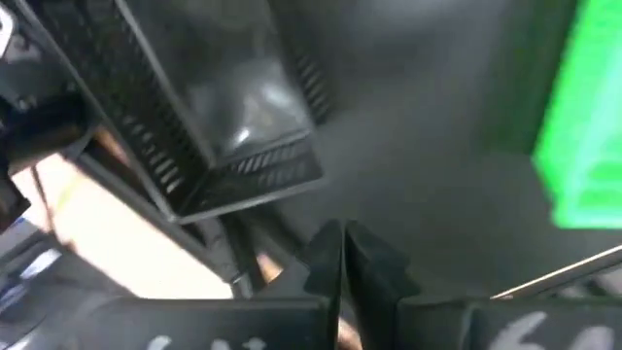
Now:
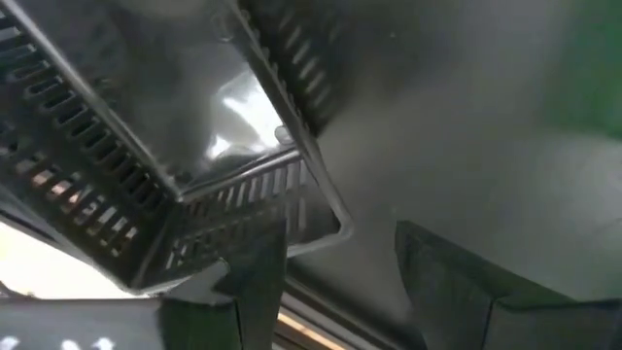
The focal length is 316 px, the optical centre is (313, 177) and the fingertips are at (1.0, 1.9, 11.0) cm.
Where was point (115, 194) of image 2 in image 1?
[173, 153]
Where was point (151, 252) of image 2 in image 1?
[190, 195]
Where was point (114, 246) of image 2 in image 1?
[168, 185]
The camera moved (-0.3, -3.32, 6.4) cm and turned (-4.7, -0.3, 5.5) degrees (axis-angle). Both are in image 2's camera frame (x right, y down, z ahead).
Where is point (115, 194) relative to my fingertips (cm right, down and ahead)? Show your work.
Same point in image 1: (173, 153)
Lens distortion: small
Without the rotation = (173, 153) rotated by (4.7, 0.3, -5.5) degrees = (171, 140)
Shift in x = 171 − 115 = 56 px
Pixels from centre = 171 − 313 = -142 px
Depth = (focal length × move right − pixels from centre × move ahead) / shift = (316 × (-0.3) − (-142) × 6.4) / 56 = (-94.8 − (-908.8)) / 56 = 814 / 56 = 14.5 cm
Right of the camera = (x − centre x) × depth / focal length = (115 − 313) × 14.5 / 316 = -9.1 cm
Down from the camera = (y − centre y) × depth / focal length = (194 − 177) × 14.5 / 316 = 0.8 cm
From the fingertips = (right, down, depth) − fingertips = (-9.1, 0.8, 14.5) − (1.0, 1.9, 11.0) = (-10.1, -1.1, 3.5) cm
Between the fingers? no
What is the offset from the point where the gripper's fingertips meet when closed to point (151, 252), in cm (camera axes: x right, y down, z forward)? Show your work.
Same point in image 1: (190, 195)
Lens distortion: small
Without the rotation = (190, 195) rotated by (4.7, 0.3, -5.5) degrees = (193, 181)
Shift in y = 181 − 252 = -71 px
Pixels from centre = 181 − 177 = 4 px
Depth = (focal length × move down − pixels from centre × move ahead) / shift = (316 × (-3.32) − 4 × 6.4) / (-71) = (-1049.12 − 25.6) / (-71) = -1074.72 / (-71) = 15.1 cm
Right of the camera = (x − centre x) × depth / focal length = (151 − 313) × 15.1 / 316 = -7.7 cm
Down from the camera = (y − centre y) × depth / focal length = (252 − 177) × 15.1 / 316 = 3.6 cm
From the fingertips = (right, down, depth) − fingertips = (-7.7, 3.6, 15.1) − (1.0, 1.9, 11.0) = (-8.7, 1.7, 4.1) cm
Between the fingers? no
